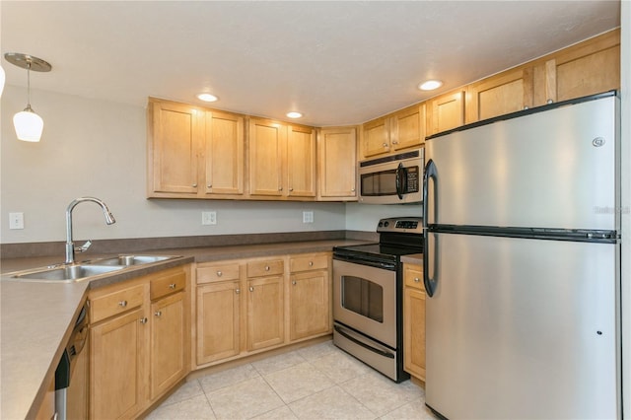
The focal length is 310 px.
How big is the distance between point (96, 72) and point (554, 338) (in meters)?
2.87

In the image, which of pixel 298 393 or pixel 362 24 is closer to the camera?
pixel 362 24

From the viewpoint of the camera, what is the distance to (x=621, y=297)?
115 centimetres

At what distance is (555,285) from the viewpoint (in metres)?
1.30

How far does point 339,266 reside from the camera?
2.81m

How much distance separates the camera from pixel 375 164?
288cm

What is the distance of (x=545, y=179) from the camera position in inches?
52.4

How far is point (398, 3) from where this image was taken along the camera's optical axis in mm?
1338

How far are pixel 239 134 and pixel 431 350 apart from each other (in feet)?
7.41

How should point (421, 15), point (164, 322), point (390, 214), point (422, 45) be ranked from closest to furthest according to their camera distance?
point (421, 15) < point (422, 45) < point (164, 322) < point (390, 214)

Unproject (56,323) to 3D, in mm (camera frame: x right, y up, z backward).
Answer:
(-747, -328, -892)

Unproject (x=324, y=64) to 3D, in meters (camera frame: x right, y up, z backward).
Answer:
(0.06, 0.89, -1.90)

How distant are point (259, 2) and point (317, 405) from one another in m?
2.28

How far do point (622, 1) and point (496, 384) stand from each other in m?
1.77

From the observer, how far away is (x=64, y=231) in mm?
2299

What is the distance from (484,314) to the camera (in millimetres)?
1553

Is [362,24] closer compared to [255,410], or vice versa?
[362,24]

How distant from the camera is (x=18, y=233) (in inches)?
84.9

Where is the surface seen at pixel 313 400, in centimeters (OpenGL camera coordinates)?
(-2, -127, -205)

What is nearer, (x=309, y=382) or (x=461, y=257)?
(x=461, y=257)

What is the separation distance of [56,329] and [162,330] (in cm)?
128

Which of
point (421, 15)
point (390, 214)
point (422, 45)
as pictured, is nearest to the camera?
point (421, 15)

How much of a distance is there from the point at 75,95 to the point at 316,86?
1841 millimetres
